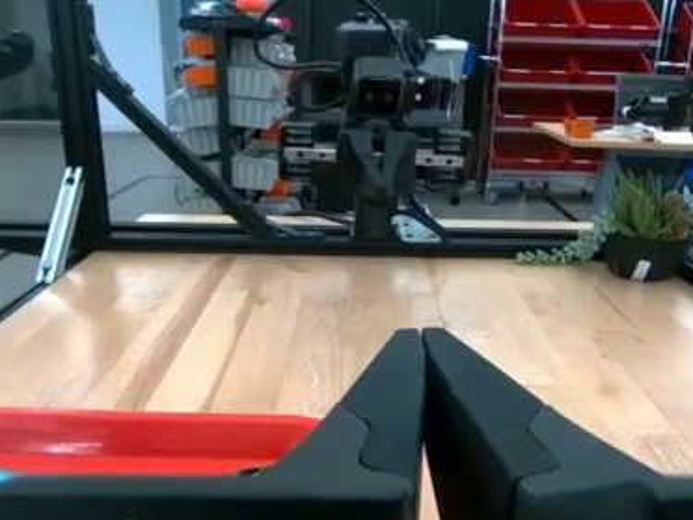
Input: Between the point at (671, 463) and the point at (325, 347), how far is it (meters)?
Output: 0.271 metres
Input: camera to the point at (148, 457) distance pls
Answer in meters.
Output: 0.378 metres
Input: What is the Euclidean distance between the point at (40, 470) and the point at (148, 457) (meters)?
Output: 0.062 metres
